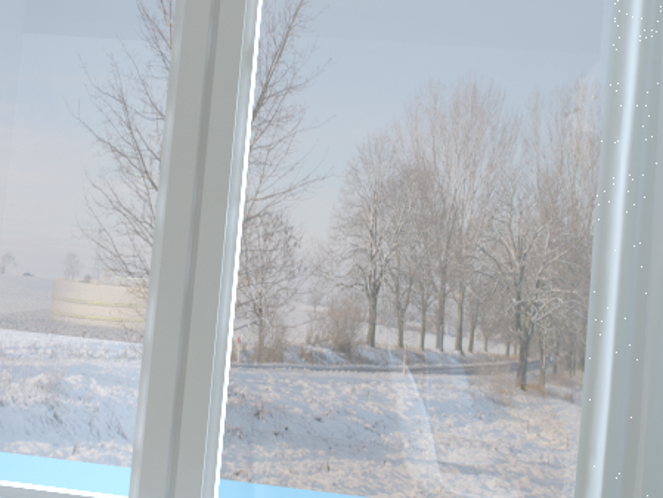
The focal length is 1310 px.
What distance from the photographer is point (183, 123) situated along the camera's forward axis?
10.5 ft

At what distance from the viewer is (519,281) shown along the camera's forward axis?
3146mm

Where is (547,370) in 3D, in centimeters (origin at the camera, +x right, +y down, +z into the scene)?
(50, 28, 314)

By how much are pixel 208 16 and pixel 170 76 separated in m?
0.18

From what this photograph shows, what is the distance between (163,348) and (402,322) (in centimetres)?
58

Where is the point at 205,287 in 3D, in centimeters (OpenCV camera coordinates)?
(-31, 9, 319)

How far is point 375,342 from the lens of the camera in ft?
10.4

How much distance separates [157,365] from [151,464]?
0.77ft

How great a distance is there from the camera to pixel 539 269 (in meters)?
3.14

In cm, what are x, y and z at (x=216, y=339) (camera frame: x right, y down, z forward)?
(-28, 22, 320)

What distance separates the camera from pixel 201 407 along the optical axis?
3.19 meters

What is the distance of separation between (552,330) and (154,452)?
994 mm

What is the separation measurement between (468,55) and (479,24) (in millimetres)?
80

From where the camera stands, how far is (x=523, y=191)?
3.15 meters

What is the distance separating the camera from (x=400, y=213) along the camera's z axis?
3174 mm

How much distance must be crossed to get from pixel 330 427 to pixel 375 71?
2.83 ft

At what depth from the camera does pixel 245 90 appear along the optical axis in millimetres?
3200

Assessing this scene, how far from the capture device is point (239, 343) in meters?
3.21
